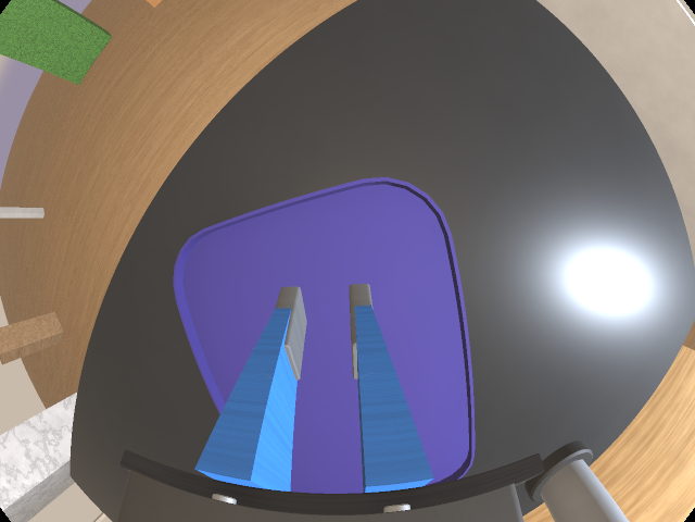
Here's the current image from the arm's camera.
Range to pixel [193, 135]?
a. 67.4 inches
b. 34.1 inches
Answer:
b.
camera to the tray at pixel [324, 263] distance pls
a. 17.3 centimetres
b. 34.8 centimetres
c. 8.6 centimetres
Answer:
a.
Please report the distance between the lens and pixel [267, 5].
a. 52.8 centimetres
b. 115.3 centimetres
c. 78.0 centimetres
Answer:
c.
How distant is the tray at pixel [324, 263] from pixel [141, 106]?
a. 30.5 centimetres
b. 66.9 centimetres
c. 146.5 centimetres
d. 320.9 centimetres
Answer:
c.
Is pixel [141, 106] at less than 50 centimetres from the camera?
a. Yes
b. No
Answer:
b.
